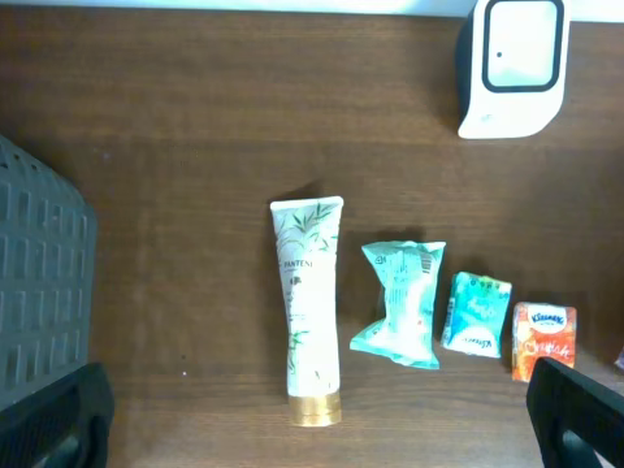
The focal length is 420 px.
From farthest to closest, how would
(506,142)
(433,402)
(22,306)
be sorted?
(506,142) > (433,402) > (22,306)

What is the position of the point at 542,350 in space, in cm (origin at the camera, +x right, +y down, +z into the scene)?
(22.3, 11.3, 40.0)

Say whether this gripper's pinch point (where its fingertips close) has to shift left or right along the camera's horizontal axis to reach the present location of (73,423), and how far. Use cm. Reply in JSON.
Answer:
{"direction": "left", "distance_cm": 4.8}

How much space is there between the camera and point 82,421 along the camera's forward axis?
85 mm

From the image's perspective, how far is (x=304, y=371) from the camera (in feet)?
1.24

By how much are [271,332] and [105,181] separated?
23.6 cm

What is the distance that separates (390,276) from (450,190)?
12.7 cm

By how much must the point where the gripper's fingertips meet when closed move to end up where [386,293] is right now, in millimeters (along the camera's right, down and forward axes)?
(67, 20, 289)

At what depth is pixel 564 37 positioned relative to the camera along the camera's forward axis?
38.3 centimetres

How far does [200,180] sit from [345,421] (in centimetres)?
28.8

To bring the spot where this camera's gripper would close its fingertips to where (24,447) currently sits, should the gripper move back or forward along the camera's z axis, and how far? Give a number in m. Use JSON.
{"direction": "back", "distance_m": 0.026}

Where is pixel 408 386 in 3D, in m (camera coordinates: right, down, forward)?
(0.098, 0.154, 0.421)

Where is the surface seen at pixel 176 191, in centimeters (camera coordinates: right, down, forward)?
(-14.3, -4.4, 44.9)

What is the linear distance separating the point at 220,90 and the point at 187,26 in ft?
0.28

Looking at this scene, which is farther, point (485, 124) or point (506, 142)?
point (506, 142)

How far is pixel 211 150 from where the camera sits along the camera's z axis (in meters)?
0.45

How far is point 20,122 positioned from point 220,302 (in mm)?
292

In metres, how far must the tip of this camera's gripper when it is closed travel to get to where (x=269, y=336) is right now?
0.34

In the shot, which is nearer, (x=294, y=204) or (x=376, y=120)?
(x=294, y=204)

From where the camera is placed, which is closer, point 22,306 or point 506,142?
point 22,306

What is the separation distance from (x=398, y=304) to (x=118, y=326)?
0.28 m

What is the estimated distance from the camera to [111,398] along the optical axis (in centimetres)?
9.8

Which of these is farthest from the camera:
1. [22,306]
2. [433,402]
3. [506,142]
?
[506,142]

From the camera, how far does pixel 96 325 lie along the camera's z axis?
0.43 meters

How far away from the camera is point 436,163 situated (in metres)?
0.45

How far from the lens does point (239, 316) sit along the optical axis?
432mm

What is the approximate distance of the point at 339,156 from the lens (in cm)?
45.2
